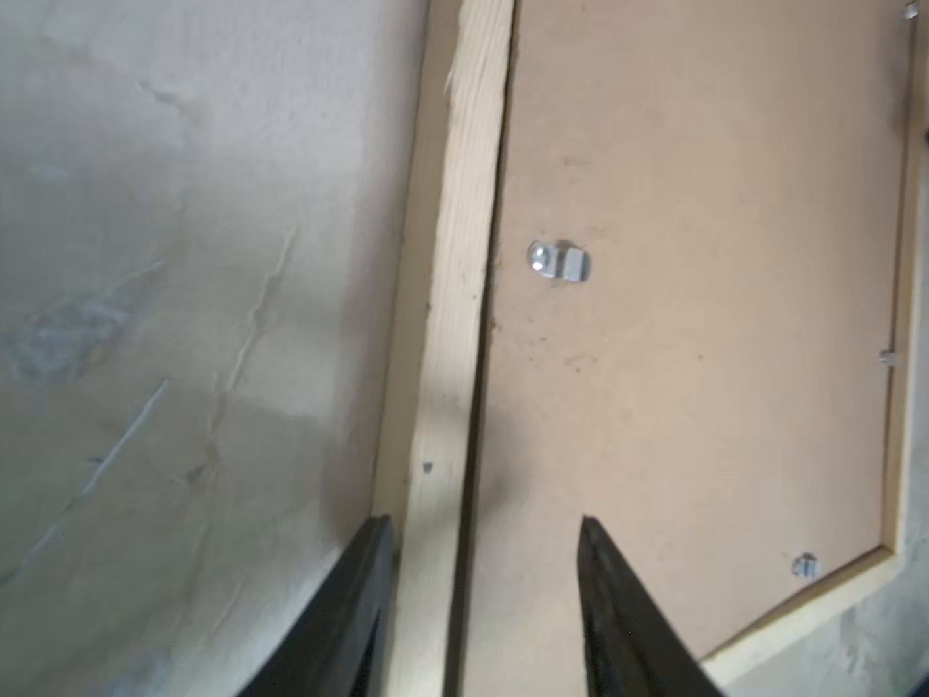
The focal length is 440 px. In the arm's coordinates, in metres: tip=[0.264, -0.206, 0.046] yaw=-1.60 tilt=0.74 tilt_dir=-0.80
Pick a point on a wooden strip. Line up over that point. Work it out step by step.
Wooden strip: pixel (422, 458)
Where the gripper would land: (446, 516)
Error right in the picture ≈ -0.006 m
Error up in the picture ≈ 0.015 m
Picture right, in the arm's axes = (cos(yaw), sin(yaw)) = (cos(-1.60), sin(-1.60)) = (-0.029, -1.000)
Picture up, in the arm's axes = (-sin(yaw), cos(yaw)) = (1.000, -0.029)
Move = error right * picture right + error up * picture up = -0.006 * (-0.029, -1.000) + 0.015 * (1.000, -0.029) = (0.015, 0.006) m
New position = tip + move = (0.264, -0.206) + (0.015, 0.006) = (0.279, -0.200) m
Distance to move = sqrt(0.015^2 + 0.006^2) = 0.016 m
Lined up to begin with (within 0.02 m)? 0.016 < 0.02, so yes
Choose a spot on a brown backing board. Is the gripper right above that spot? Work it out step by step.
Brown backing board: pixel (688, 401)
Where the gripper would land: (446, 516)
Error right in the picture ≈ 0.101 m
Error up in the picture ≈ 0.015 m
Picture right, in the arm's axes = (cos(yaw), sin(yaw)) = (cos(-1.60), sin(-1.60)) = (-0.029, -1.000)
Picture up, in the arm's axes = (-sin(yaw), cos(yaw)) = (1.000, -0.029)
Move = error right * picture right + error up * picture up = 0.101 * (-0.029, -1.000) + 0.015 * (1.000, -0.029) = (0.012, -0.101) m
New position = tip + move = (0.264, -0.206) + (0.012, -0.101) = (0.276, -0.307) m
Distance to move = sqrt(0.012^2 + (-0.101)^2) = 0.102 m
Lined up (within 0.02 m)? 0.102 >= 0.02, so no
